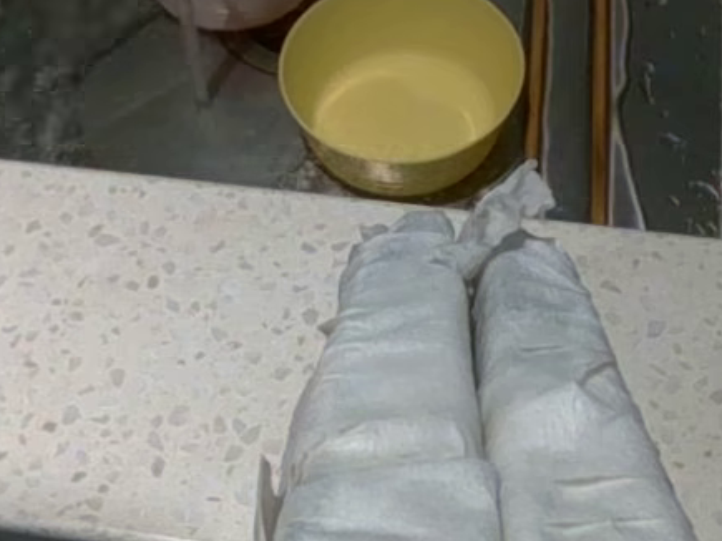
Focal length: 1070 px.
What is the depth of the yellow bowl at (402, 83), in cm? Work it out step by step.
True span ≈ 12.0 cm
Edges: (294, 27), (496, 132)
Span in pixels = √((496 - 294)² + (132 - 27)²) = 228 px
Distance from the camera = focal length × true span / span in pixels = 1070 × 12.0 / 228 = 56.3 cm
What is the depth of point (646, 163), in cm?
54.1
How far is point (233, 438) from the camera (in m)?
0.253
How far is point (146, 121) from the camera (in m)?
0.600
